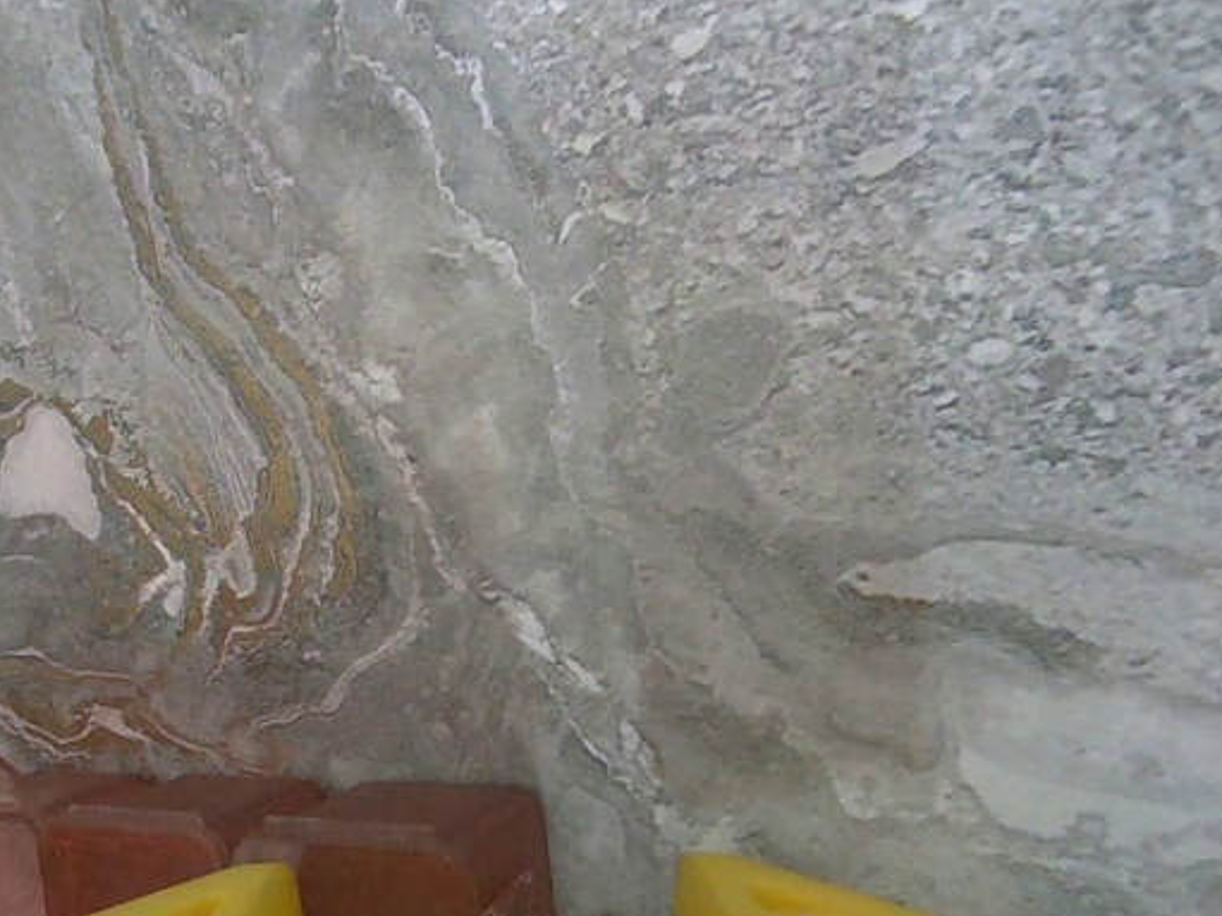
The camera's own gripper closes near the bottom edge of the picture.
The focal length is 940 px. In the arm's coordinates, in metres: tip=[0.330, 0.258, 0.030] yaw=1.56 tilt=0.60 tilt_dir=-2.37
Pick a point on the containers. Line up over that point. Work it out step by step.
Containers: at (426, 910)
Going straight down, the gripper lands at: (487, 904)
Gap right in the image ≈ -0.003 m
Gap up in the image ≈ 0.001 m
Image right, in the arm's axes = (cos(yaw), sin(yaw)) = (cos(1.56), sin(1.56)) = (0.011, 1.000)
Image up, in the arm's axes = (-sin(yaw), cos(yaw)) = (-1.000, 0.011)
Move = gap right × image right + gap up × image up = -0.003 × (0.011, 1.000) + 0.001 × (-1.000, 0.011) = (-0.001, -0.003) m
Goal = tip + move = (0.330, 0.258) + (-0.001, -0.003) = (0.329, 0.255) m
Length of the move = √((-0.001)² + (-0.003)²) = 0.003 m
Lined up already (within 0.02 m)? 0.003 < 0.02, so yes
